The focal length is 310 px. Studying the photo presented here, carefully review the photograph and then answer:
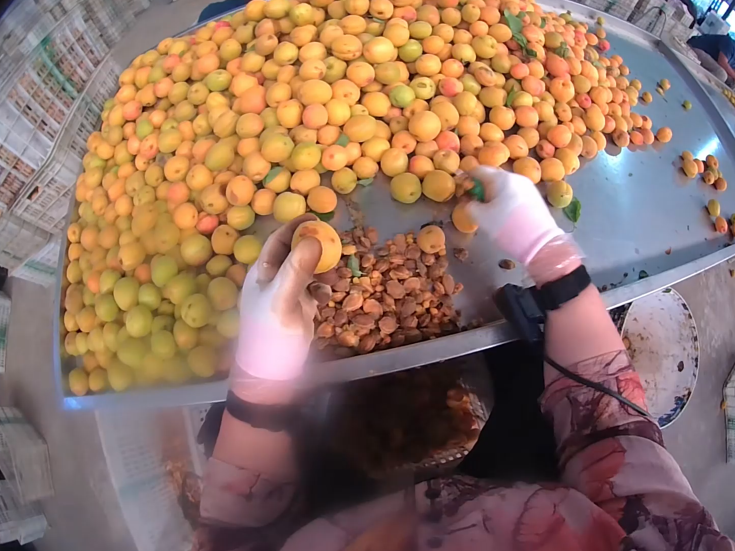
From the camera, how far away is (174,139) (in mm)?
439

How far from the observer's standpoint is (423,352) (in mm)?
345

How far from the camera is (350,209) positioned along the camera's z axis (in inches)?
17.73

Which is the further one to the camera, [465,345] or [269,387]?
[465,345]

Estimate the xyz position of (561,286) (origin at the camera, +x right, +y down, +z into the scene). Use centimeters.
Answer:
(18.4, 0.8, 25.7)

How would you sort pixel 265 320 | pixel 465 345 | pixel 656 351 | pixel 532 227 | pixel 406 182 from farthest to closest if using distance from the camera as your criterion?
pixel 656 351, pixel 406 182, pixel 465 345, pixel 532 227, pixel 265 320

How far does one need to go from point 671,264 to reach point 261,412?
71.0cm

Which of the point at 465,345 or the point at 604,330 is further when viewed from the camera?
the point at 465,345

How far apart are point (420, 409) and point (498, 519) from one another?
1.366 ft

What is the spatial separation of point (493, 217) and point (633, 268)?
0.343 m

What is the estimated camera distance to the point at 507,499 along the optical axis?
0.198m

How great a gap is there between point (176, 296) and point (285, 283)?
0.732 ft

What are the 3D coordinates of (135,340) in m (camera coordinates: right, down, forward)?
(-0.331, 0.085, 0.348)

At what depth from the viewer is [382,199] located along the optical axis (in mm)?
474

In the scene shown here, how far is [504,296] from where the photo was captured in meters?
0.316

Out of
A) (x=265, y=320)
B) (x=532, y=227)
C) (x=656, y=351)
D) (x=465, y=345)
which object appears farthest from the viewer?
(x=656, y=351)

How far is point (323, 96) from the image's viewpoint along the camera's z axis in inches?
15.83

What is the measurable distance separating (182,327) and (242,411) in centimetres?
18.2

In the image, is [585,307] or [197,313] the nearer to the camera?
[585,307]

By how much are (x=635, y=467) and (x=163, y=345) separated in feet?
1.740

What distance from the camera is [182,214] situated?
0.392 m

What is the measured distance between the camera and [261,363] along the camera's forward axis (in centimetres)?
23.9

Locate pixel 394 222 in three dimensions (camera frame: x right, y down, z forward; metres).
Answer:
(0.040, -0.080, 0.465)
